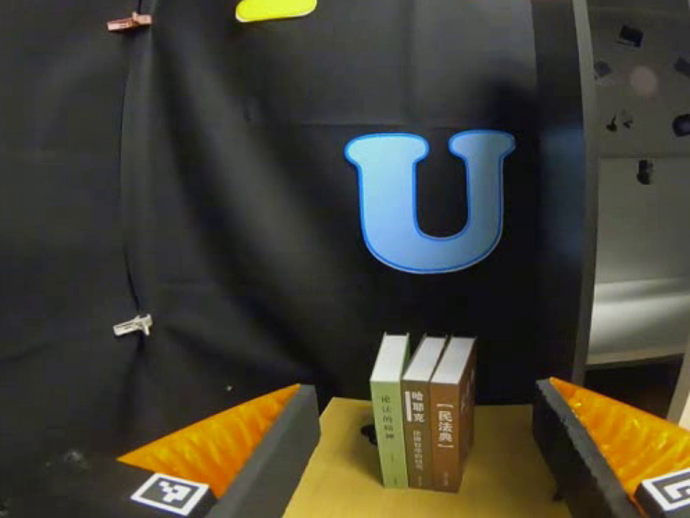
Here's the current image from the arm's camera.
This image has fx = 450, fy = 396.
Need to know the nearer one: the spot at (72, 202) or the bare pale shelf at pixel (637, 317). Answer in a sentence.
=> Depth-wise, of the spot at (72, 202) and the bare pale shelf at pixel (637, 317), the nearer is the bare pale shelf at pixel (637, 317).
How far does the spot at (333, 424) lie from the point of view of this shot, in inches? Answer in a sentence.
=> In this image, the depth of the spot at (333, 424) is roughly 34.0 inches.
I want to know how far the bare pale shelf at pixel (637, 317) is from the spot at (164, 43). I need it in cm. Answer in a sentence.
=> distance from the bare pale shelf at pixel (637, 317) to the spot at (164, 43) is roughly 105.5 centimetres
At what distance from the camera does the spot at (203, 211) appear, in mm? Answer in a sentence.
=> Along the camera's viewing axis, the spot at (203, 211) is 889 millimetres out.
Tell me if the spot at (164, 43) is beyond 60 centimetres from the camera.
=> Yes
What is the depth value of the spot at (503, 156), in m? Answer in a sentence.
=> In this image, the depth of the spot at (503, 156) is roughly 0.811 metres.
